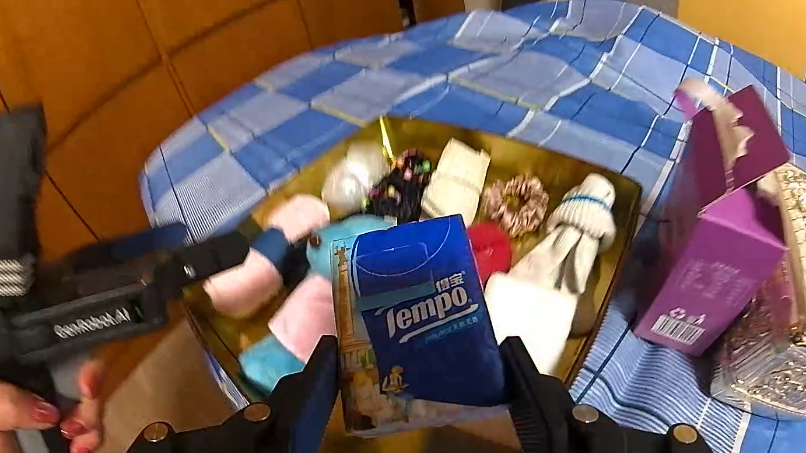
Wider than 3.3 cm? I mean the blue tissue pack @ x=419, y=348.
Yes.

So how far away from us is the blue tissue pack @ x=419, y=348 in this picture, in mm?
About 105 mm.

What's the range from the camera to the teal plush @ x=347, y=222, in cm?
About 23.8 cm.

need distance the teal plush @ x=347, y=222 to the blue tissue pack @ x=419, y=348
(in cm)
About 14.9 cm.

